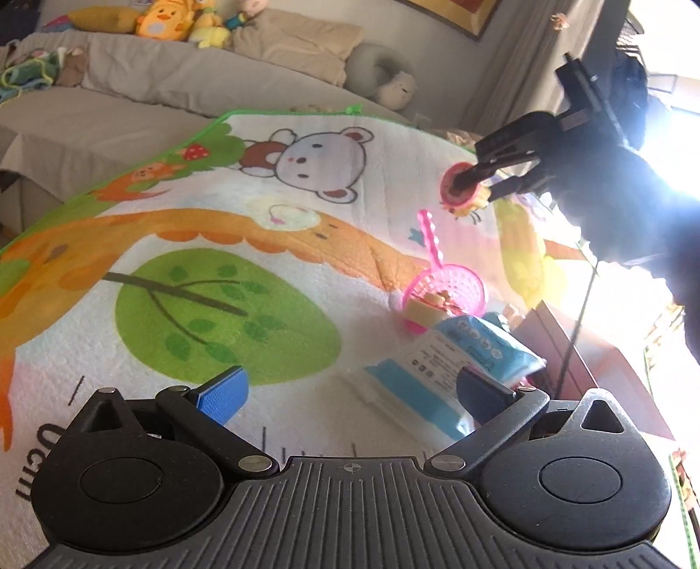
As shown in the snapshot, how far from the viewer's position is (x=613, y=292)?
53.0 centimetres

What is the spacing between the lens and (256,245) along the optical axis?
293mm

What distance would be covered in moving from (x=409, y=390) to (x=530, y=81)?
106.2 centimetres

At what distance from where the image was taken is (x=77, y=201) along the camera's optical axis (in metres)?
0.361

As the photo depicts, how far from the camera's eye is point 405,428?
0.183 m

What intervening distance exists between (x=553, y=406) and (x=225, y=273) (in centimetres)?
23.1

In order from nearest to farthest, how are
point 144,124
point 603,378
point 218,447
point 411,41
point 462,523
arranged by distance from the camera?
1. point 462,523
2. point 218,447
3. point 603,378
4. point 144,124
5. point 411,41

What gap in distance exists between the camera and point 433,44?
1.084 m

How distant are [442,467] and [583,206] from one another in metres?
0.225

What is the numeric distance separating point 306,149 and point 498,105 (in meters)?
0.769

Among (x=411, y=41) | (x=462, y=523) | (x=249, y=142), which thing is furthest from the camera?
(x=411, y=41)

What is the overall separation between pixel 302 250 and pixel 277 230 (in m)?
0.042

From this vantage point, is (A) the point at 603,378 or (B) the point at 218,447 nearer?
(B) the point at 218,447

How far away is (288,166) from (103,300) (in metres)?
0.500

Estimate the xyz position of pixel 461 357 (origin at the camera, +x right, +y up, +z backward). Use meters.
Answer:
(0.070, -0.044, -0.196)

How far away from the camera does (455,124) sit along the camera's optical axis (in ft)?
4.136

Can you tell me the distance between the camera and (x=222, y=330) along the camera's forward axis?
0.195 metres

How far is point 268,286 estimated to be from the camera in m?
0.255

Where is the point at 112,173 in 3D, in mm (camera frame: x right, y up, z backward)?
(-519, 252, -541)

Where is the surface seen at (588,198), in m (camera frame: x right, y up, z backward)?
(0.172, 0.065, -0.184)

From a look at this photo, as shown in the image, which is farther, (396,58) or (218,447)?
(396,58)

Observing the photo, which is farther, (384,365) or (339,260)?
(339,260)

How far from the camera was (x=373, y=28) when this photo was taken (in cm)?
105.0
